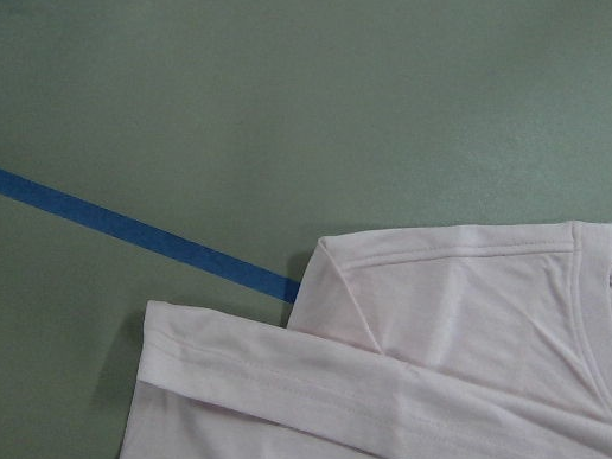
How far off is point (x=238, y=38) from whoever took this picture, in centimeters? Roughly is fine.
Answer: 26
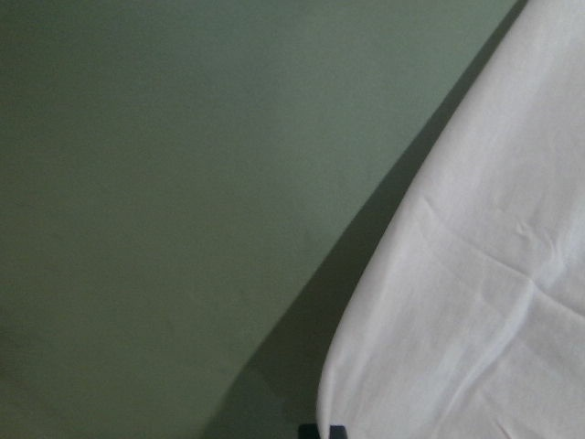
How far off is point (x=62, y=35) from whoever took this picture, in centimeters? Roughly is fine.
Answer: 20
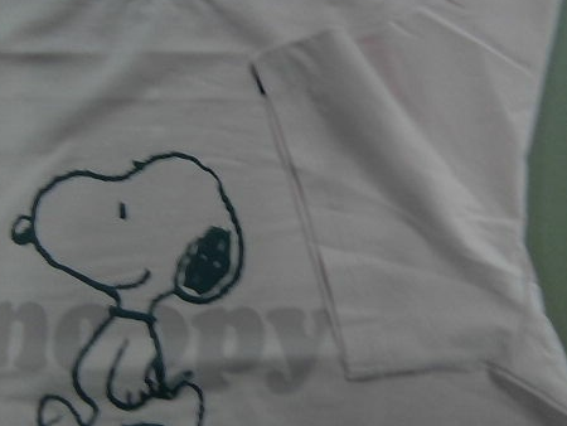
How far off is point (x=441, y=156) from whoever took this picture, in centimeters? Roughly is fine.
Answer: 29
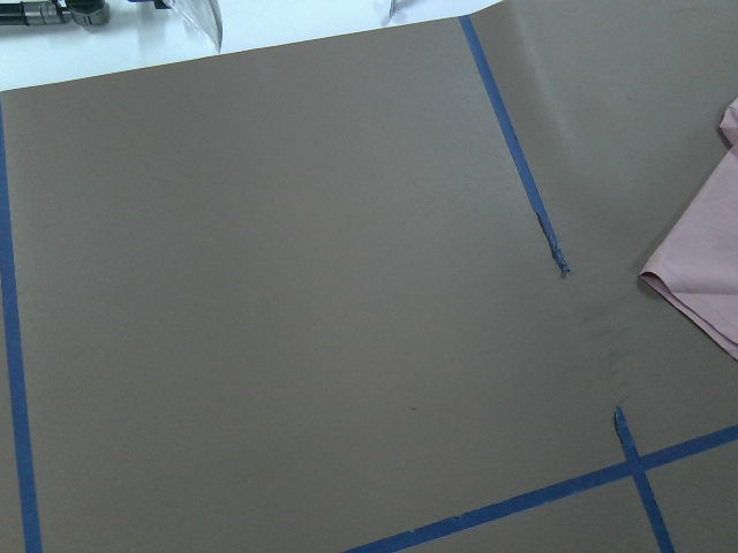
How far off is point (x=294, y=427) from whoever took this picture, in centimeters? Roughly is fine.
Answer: 37
